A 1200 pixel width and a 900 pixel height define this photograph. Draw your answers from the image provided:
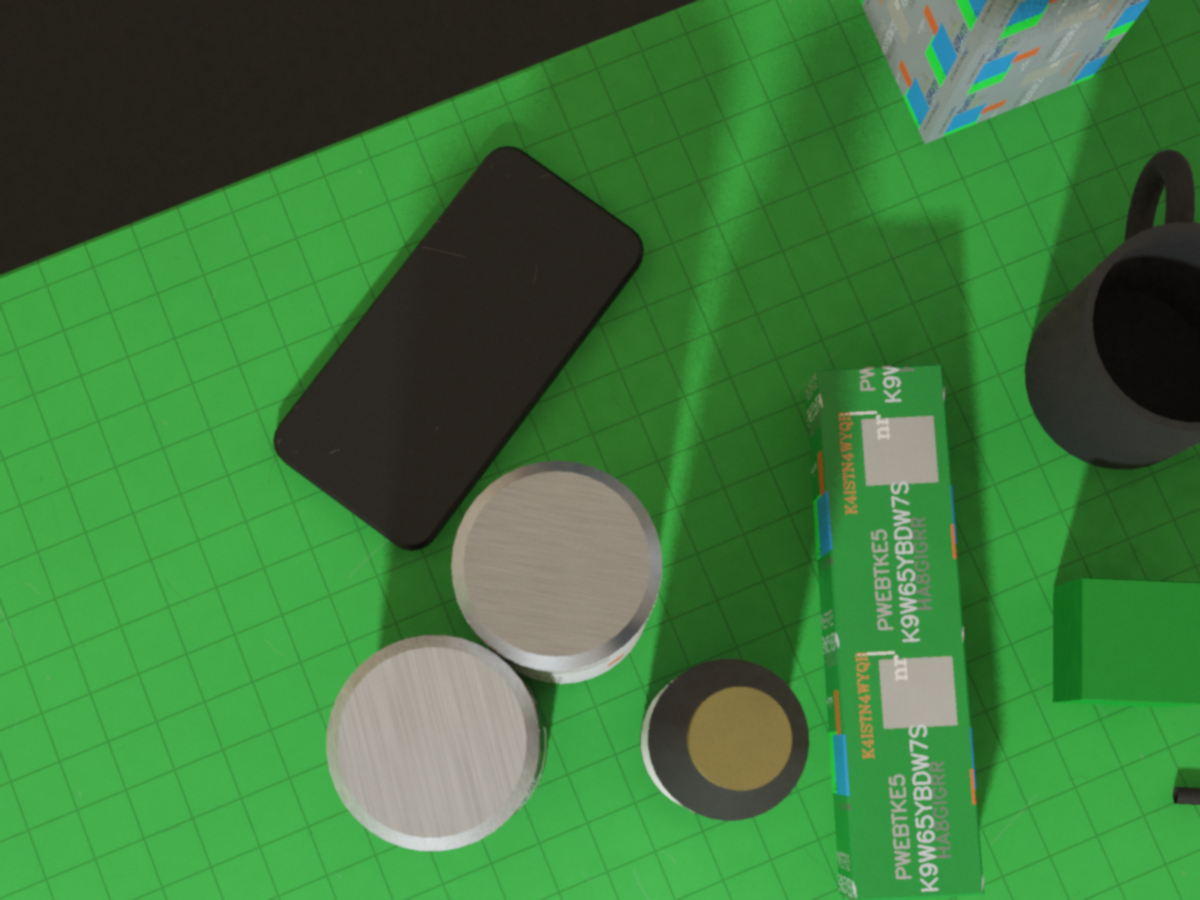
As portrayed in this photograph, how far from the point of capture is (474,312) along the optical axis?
72.1 cm

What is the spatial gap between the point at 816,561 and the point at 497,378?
0.454 ft

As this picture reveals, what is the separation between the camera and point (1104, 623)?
670mm

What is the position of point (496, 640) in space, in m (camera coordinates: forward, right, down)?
(0.590, -0.032, 0.059)

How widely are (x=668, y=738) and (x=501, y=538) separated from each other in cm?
8.1

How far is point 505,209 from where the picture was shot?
72.8 cm

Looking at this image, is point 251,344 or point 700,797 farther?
point 251,344

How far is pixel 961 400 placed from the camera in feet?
2.381

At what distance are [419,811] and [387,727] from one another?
0.027 m

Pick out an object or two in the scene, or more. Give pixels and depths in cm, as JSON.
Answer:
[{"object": "box", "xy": [893, 634], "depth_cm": 67.2}, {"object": "can", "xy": [557, 570], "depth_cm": 59.2}]

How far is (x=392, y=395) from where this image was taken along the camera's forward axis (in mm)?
716

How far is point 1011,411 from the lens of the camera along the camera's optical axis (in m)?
0.725

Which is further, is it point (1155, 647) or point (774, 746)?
point (1155, 647)

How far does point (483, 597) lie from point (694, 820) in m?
0.159

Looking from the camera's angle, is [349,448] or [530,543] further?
[349,448]

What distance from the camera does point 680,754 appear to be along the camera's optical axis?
22.84 inches

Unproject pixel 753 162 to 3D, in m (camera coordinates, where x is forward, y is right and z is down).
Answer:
(0.740, 0.060, -0.112)

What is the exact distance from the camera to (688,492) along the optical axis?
28.33 inches
